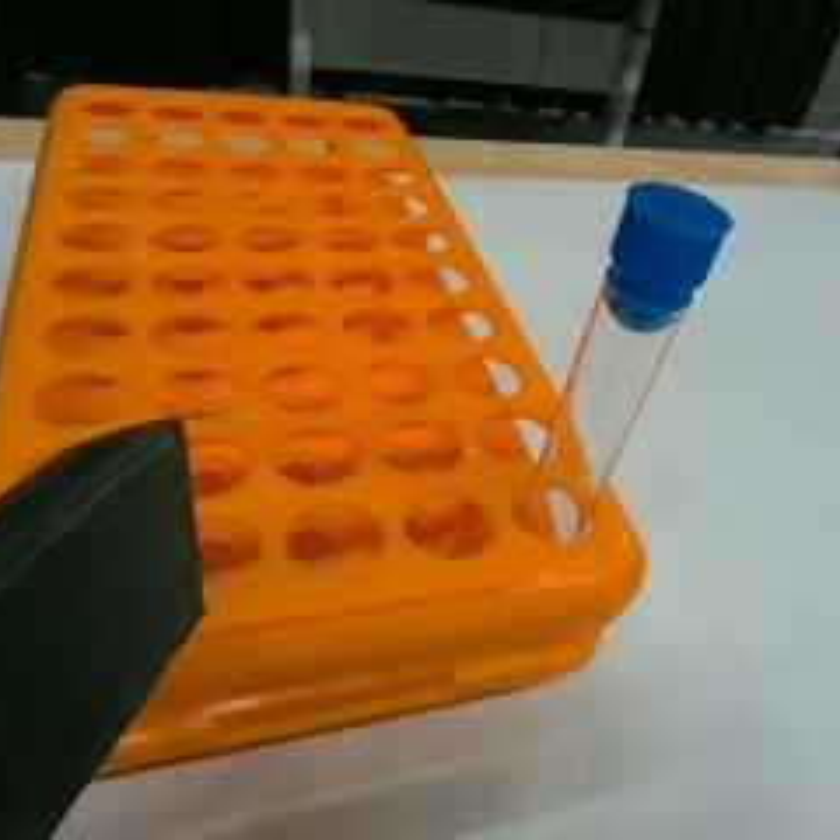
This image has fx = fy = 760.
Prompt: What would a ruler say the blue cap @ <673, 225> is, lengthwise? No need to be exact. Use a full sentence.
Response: In real life, the blue cap @ <673, 225> is about 0.02 m long.

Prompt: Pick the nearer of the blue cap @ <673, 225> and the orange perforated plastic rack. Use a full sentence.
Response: In the comparison between the blue cap @ <673, 225> and the orange perforated plastic rack, the closer to the camera is the blue cap.

